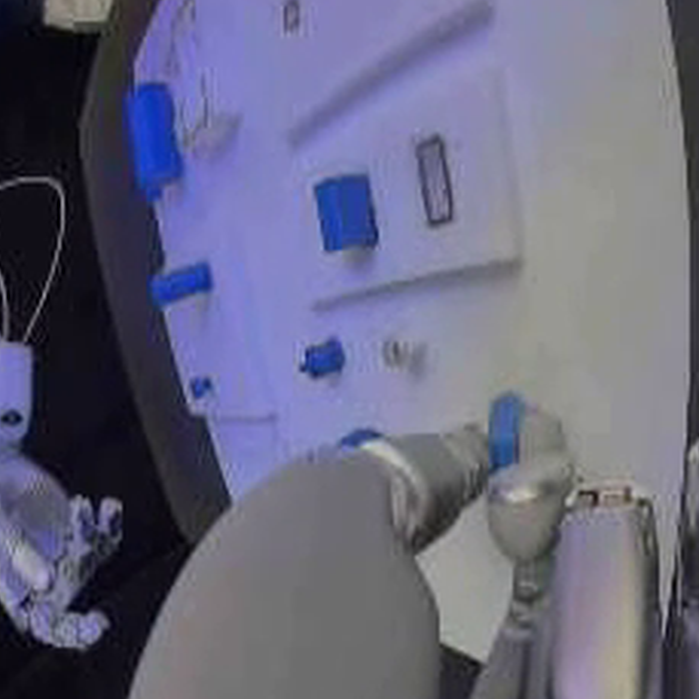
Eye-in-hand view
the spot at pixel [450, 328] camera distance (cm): 15.6
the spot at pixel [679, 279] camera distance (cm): 9.0
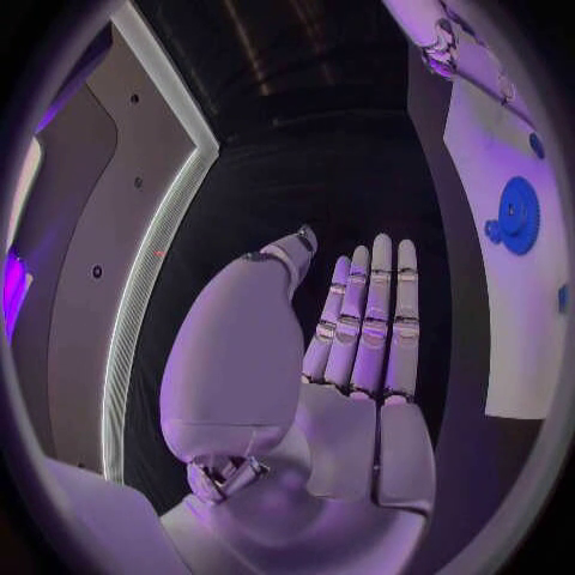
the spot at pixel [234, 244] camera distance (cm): 77.9
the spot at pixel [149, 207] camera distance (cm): 81.3
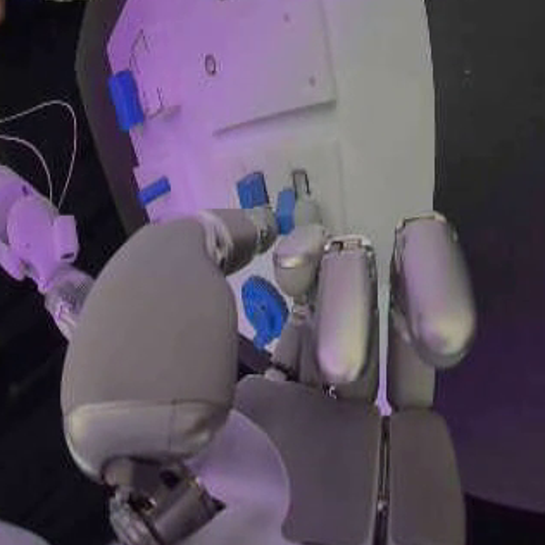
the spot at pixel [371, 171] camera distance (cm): 11.6
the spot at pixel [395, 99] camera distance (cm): 9.0
